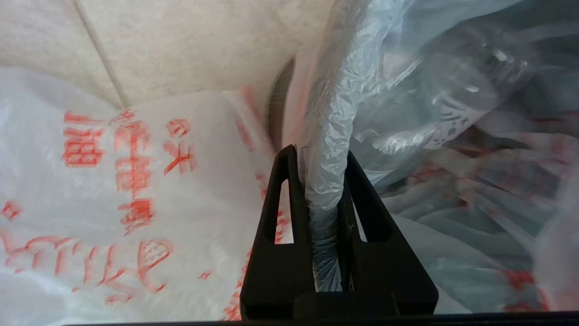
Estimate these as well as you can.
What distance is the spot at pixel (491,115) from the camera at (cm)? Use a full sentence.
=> The distance between the lens and the spot at pixel (491,115) is 21.4 centimeters.
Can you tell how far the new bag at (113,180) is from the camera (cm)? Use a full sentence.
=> Along the camera's viewing axis, the new bag at (113,180) is 23.4 centimeters out.
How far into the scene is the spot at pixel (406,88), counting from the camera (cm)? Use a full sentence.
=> The range from the camera to the spot at pixel (406,88) is 19.6 centimeters.
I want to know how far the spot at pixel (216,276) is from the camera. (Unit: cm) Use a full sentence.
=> The spot at pixel (216,276) is at a depth of 30.1 centimeters.
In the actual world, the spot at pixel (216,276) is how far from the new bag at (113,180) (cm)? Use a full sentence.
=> The segment joining the spot at pixel (216,276) and the new bag at (113,180) has a length of 13.7 centimeters.
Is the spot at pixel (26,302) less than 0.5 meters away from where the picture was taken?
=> Yes.
